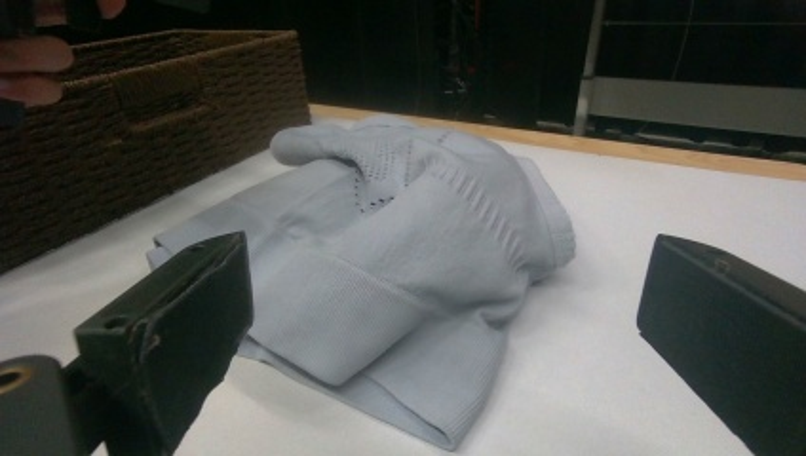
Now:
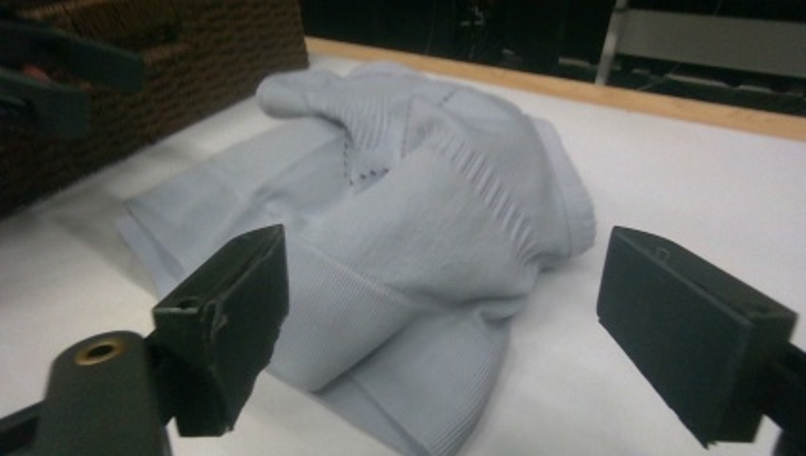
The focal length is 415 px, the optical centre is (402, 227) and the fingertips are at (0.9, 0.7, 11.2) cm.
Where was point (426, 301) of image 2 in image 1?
[433, 302]
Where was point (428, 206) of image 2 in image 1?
[432, 219]
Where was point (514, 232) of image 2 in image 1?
[505, 241]
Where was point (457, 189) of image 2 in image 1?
[455, 205]
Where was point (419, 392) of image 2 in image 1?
[430, 385]
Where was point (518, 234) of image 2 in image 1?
[509, 243]
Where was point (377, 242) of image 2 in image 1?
[390, 249]
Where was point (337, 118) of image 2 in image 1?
[348, 157]
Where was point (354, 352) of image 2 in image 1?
[372, 349]
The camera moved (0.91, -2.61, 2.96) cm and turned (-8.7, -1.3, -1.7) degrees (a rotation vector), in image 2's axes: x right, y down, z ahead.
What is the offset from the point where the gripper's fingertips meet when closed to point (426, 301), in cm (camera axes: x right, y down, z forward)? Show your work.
In image 1: (433, 302)
Lens distortion: small
Corrected for the turn = (433, 302) rotated by (8.7, 1.3, 1.7) degrees = (441, 239)
Shift in y = 239 - 301 = -62 px
Pixels from centre = 239 - 227 = 12 px
Depth = (focal length × move down - pixels from centre × move ahead) / shift = (415 × (-2.61) - 12 × 2.96) / (-62) = (-1083.15 - 35.52) / (-62) = -1118.67 / (-62) = 18.0 cm
Right of the camera = (x - centre x) × depth / focal length = (426 - 402) × 18.0 / 415 = 1.0 cm
Down from the camera = (y - centre y) × depth / focal length = (301 - 227) × 18.0 / 415 = 3.2 cm
Offset = (right, down, depth) - fingertips = (1.0, 3.2, 18.0) - (0.9, 0.7, 11.2) = (0.1, 2.5, 6.8) cm
Is that point where the fingertips would close? no
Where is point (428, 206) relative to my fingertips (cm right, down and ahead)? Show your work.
In image 1: (432, 219)
Lens distortion: small
Corrected for the turn = (432, 219) rotated by (8.7, 1.3, 1.7) degrees = (443, 156)
Shift in y = 156 - 206 = -50 px
Pixels from centre = 156 - 227 = -71 px
Depth = (focal length × move down - pixels from centre × move ahead) / shift = (415 × (-2.61) - (-71) × 2.96) / (-50) = (-1083.15 - (-210.16)) / (-50) = -872.99 / (-50) = 17.5 cm
Right of the camera = (x - centre x) × depth / focal length = (428 - 402) × 17.5 / 415 = 1.1 cm
Down from the camera = (y - centre y) × depth / focal length = (206 - 227) × 17.5 / 415 = -0.9 cm
Offset = (right, down, depth) - fingertips = (1.1, -0.9, 17.5) - (0.9, 0.7, 11.2) = (0.2, -1.6, 6.3) cm
Is that point where the fingertips would close? no
